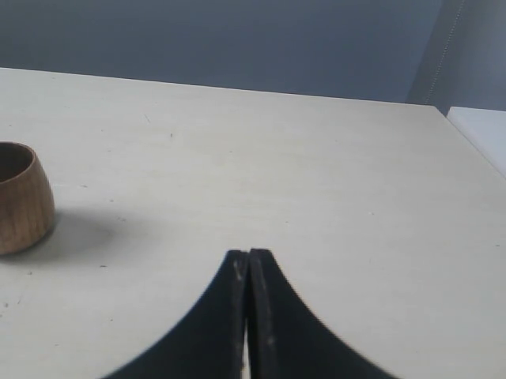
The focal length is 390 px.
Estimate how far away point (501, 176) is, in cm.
51.9
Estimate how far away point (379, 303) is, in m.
0.327
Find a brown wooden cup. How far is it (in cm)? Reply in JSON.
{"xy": [27, 203], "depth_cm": 30.5}
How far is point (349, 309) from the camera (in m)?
0.320
